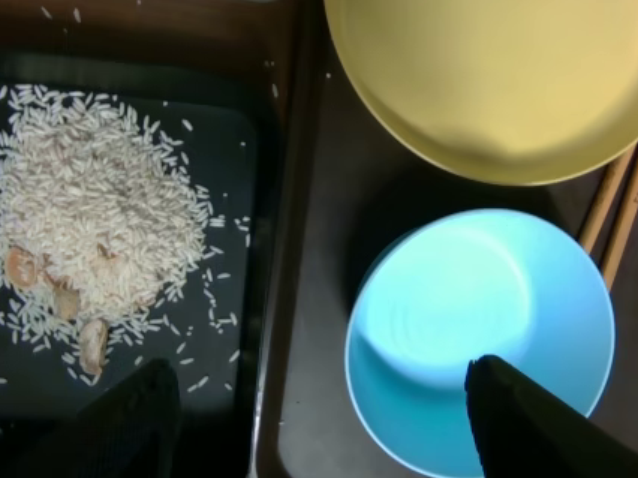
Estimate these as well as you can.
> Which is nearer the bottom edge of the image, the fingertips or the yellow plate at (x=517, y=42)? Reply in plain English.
The fingertips are nearer the bottom of the image than the yellow plate at (x=517, y=42).
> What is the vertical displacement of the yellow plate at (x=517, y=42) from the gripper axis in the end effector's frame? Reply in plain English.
Just 0.041m up.
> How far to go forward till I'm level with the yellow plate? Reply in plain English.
Roughly 0.180m.
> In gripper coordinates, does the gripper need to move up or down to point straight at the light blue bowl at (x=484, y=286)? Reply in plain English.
You'd move down.
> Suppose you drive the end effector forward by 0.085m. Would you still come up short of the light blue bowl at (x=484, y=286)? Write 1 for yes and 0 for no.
1
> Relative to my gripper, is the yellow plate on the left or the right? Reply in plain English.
It's right for the yellow plate.
